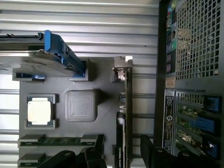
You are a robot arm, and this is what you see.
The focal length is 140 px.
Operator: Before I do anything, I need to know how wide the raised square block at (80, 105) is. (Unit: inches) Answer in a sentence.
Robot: A gripper closing on the raised square block at (80, 105) needs an opening of about 1.1in.
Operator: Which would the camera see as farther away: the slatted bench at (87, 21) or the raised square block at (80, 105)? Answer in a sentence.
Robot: Of the slatted bench at (87, 21) and the raised square block at (80, 105), the one with the larger depth is the slatted bench.
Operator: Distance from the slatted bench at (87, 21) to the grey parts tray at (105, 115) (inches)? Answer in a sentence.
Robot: The grey parts tray at (105, 115) and the slatted bench at (87, 21) are 7.4in apart.
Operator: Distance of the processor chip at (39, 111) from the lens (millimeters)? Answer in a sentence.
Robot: Relative to the camera, the processor chip at (39, 111) sits at a depth of 244mm.
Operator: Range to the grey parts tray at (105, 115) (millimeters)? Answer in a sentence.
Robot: The distance between the lens and the grey parts tray at (105, 115) is 261mm.
